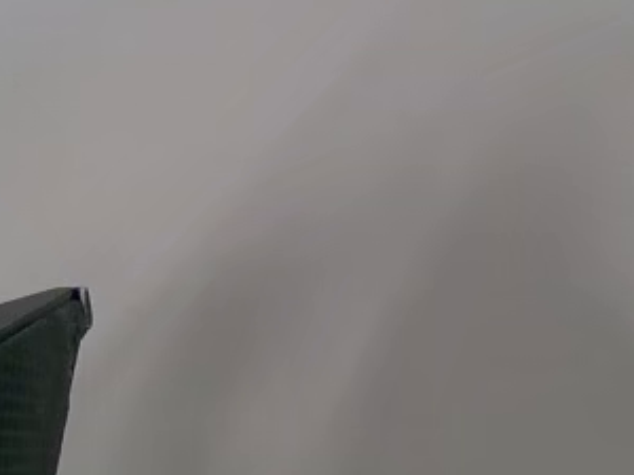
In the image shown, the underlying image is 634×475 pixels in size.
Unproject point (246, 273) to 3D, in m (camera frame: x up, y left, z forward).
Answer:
(-0.008, 0.015, 0.185)

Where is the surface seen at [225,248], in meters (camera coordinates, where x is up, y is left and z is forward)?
(-0.002, 0.021, 0.190)

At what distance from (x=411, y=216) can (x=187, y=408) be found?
2.86 inches

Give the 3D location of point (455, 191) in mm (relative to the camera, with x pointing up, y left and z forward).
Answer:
(12, -35, 208)

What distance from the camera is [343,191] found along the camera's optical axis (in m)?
0.204

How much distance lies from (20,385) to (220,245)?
110 mm

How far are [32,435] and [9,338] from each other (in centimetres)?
1.1

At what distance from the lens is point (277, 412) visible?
16.1 cm

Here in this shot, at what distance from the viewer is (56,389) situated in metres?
0.092

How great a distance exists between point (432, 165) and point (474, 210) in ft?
0.060

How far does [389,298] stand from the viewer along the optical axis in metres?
0.181

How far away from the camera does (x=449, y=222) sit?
0.199m

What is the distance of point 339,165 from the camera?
21.1cm

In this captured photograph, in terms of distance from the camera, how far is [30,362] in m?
0.084

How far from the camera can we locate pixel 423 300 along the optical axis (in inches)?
7.12

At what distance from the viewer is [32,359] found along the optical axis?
85mm
